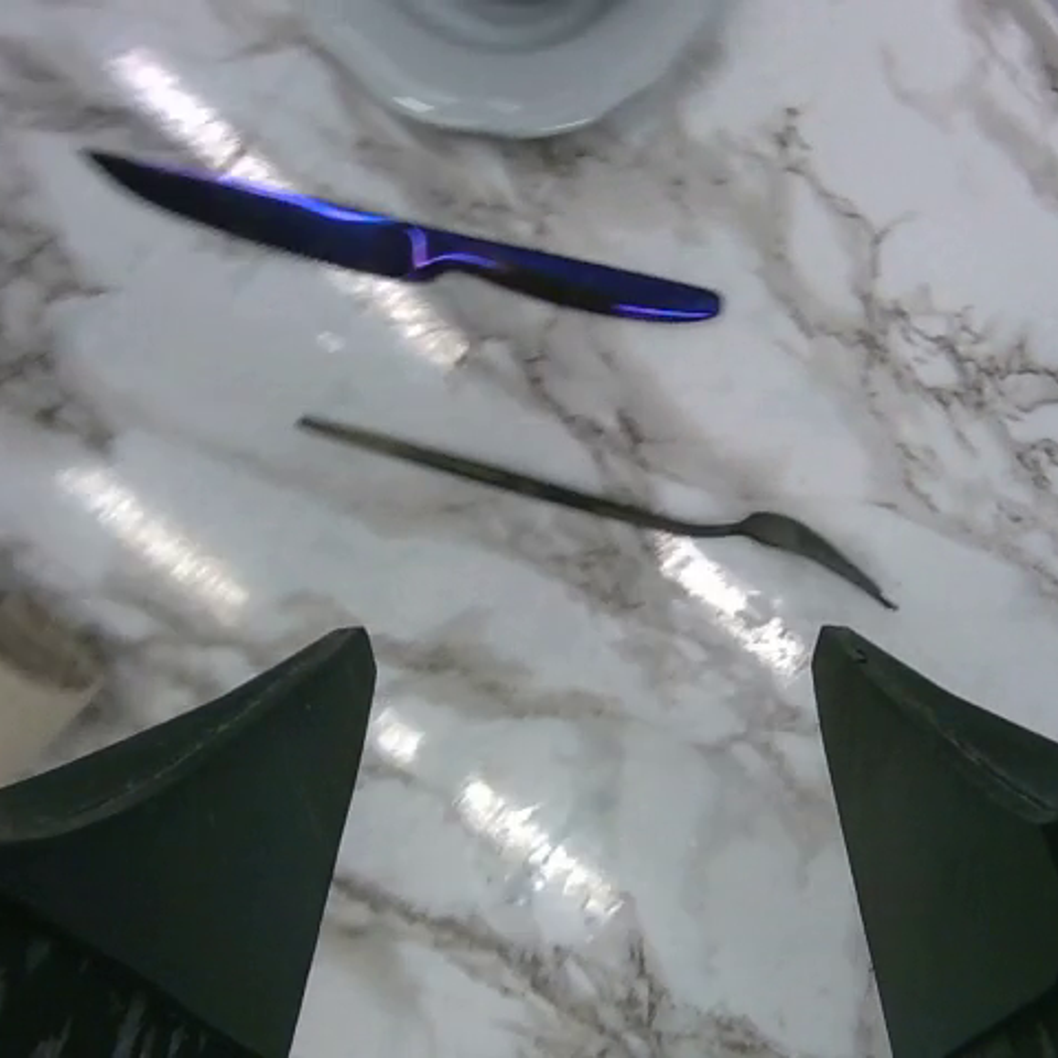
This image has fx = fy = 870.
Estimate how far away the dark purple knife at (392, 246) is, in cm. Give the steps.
Physical size ~ 20.1 cm
Edge pixels: (118, 182), (700, 319)
Size in the image = sqrt((700 - 118)**2 + (319 - 182)**2) = 598 px
Distance = focal length * physical size / size in the image = 870 * 20.1 / 598 = 29.2 cm
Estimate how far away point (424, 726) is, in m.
0.32
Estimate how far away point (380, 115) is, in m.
0.29
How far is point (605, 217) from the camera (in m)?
0.30
